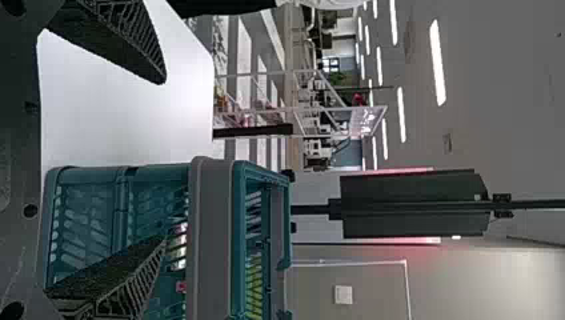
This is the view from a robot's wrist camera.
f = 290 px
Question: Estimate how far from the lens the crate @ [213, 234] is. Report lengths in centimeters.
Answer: ~29 centimeters

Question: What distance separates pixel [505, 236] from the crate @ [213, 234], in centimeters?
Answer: ~307 centimeters

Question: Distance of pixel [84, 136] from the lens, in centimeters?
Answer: ~40 centimeters

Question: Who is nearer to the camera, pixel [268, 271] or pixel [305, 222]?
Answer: pixel [268, 271]

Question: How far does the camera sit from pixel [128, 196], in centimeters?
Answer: ~32 centimeters

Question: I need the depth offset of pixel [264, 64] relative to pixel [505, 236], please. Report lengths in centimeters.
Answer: ~242 centimeters

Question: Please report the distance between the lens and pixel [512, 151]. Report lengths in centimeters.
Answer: ~259 centimeters

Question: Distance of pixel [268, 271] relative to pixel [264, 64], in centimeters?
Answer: ~474 centimeters

